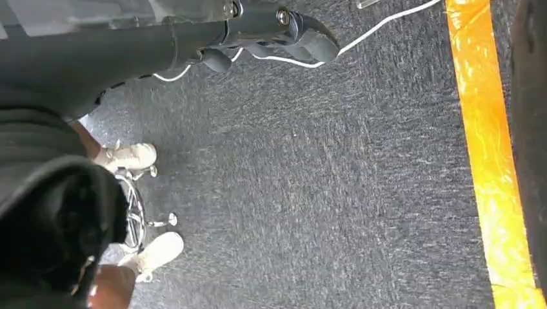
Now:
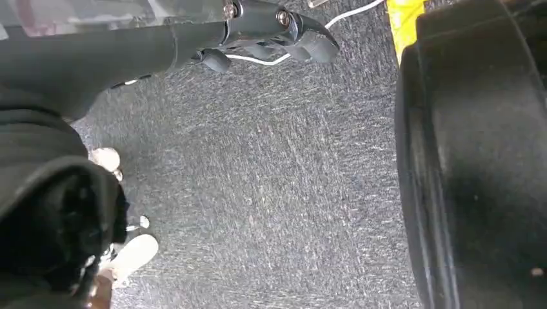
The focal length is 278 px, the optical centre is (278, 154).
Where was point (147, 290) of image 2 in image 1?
[169, 288]
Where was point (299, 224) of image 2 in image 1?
[329, 237]
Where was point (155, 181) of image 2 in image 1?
[186, 180]
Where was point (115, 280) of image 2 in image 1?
[139, 273]
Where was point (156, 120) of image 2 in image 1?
[193, 119]
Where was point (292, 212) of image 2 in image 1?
[322, 223]
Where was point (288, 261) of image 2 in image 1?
[313, 276]
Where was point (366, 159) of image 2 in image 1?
[409, 173]
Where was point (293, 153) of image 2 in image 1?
[328, 161]
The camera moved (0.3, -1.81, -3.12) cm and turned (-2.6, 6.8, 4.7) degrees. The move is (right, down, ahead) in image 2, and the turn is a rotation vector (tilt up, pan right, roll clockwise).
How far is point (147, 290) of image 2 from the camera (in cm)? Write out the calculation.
Same point in image 1: (169, 288)
Lens distortion: small
Without the rotation = (169, 288) rotated by (2.6, -6.8, -4.7) degrees = (143, 289)
Parallax in x = 143 - 147 = -4 px, too small to triangulate
Estimated depth ≈ 109.8 cm
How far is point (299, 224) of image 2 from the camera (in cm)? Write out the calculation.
Same point in image 1: (329, 237)
Lens distortion: small
Without the rotation = (329, 237) rotated by (2.6, -6.8, -4.7) degrees = (301, 219)
Parallax in y = 219 - 224 = -5 px, too small to triangulate
Estimated depth ≈ 70.8 cm
